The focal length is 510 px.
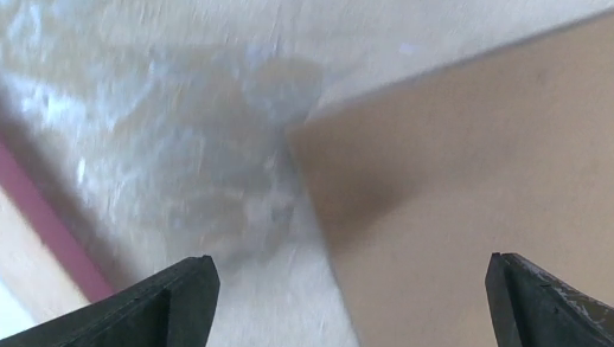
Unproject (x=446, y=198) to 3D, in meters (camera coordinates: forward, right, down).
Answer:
(0.188, 0.053, 0.009)

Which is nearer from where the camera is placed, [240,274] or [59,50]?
[59,50]

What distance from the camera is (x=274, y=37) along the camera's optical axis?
169mm

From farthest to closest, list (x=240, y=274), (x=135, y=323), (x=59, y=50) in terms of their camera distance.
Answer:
(x=240, y=274) > (x=59, y=50) > (x=135, y=323)

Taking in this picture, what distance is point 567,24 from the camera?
184 millimetres

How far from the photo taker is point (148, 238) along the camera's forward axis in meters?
0.175

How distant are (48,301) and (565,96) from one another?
19.7cm

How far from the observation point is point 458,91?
182mm

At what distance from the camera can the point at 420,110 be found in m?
0.181

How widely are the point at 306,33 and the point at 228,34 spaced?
0.082 ft

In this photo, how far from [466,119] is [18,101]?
0.145m

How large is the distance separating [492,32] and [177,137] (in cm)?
11.6

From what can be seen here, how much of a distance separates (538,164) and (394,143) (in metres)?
0.062

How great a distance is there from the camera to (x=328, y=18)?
170 mm

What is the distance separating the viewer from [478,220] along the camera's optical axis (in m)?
0.192

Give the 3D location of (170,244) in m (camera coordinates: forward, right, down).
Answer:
(0.176, -0.045, 0.024)

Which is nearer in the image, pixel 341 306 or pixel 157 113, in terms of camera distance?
pixel 157 113

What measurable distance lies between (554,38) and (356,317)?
0.429 ft

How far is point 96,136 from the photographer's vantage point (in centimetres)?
16.7

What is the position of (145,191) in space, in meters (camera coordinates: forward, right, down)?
(0.172, -0.051, 0.006)

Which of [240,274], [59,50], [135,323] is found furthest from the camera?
[240,274]

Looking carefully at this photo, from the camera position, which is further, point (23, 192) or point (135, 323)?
point (23, 192)

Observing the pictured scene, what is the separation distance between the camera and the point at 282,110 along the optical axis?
174mm
